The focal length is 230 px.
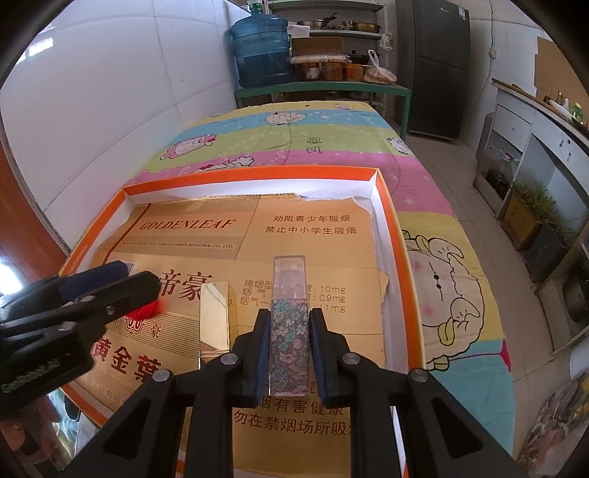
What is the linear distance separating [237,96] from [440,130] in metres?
1.79

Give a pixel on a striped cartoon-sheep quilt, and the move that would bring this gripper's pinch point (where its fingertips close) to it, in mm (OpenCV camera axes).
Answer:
[423,184], offset (149, -119, 87)

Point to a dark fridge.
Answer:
(438, 63)

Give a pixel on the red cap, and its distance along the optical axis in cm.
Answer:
(145, 313), 13.1 cm

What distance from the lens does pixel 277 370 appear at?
96 mm

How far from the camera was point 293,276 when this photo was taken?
0.413ft

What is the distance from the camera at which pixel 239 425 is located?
0.09 m

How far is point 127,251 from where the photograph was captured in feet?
0.58

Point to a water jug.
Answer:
(261, 48)

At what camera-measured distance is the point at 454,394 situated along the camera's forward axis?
88 mm

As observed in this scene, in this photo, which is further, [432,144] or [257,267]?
[432,144]

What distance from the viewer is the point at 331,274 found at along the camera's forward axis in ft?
0.48

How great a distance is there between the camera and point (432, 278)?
0.14 meters

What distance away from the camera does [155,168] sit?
1.044 feet

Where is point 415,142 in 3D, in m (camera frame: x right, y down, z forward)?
(1.014, -0.946, 1.489)

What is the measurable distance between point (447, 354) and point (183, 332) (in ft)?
0.55

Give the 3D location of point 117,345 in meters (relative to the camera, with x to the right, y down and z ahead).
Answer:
(-0.131, 0.066, 0.122)

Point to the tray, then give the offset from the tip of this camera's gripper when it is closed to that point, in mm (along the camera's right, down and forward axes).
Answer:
(387, 206), offset (68, -73, 22)

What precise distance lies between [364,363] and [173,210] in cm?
22.9

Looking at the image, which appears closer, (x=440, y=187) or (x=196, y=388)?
(x=196, y=388)

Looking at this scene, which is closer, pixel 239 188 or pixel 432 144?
pixel 239 188

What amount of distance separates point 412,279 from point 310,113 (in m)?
0.44
